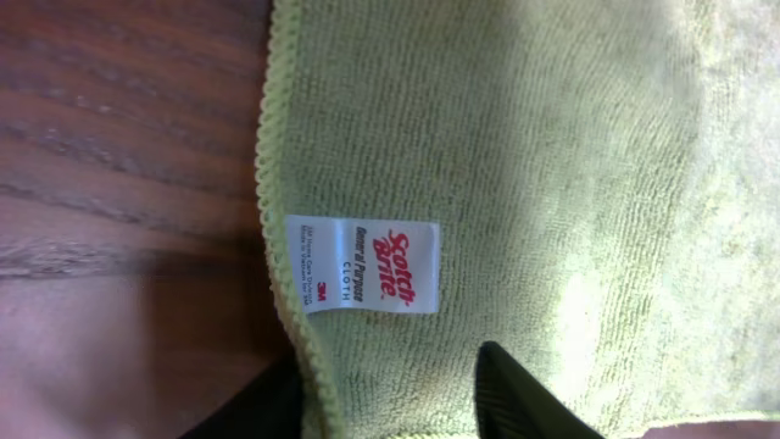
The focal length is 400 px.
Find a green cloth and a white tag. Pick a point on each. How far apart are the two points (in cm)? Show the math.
Green cloth: at (556, 126), depth ≈ 11.0 cm
White tag: at (363, 261), depth ≈ 9.3 cm
Difference across the image ≈ 6.3 cm
Depth difference = 11.0 - 9.3 = 1.7 cm
Straight-line distance = √(difference across the image² + depth difference²) = √(6.3² + 1.7²) = 6.5 cm
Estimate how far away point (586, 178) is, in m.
0.12
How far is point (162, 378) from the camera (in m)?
0.08
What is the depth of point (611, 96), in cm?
11.5
